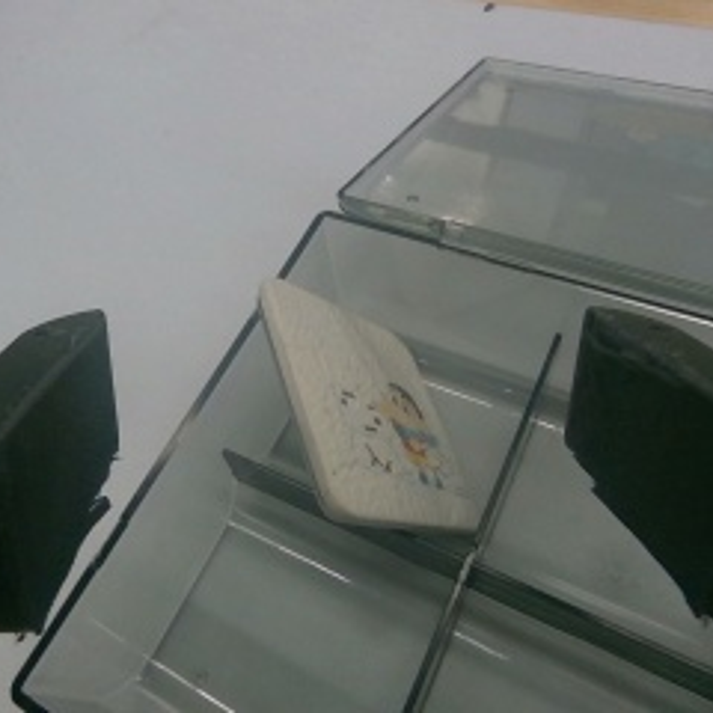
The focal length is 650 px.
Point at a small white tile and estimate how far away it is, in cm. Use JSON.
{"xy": [366, 405], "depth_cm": 13.9}
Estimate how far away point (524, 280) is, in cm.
14.6
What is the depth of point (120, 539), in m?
0.124
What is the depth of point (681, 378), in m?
0.078
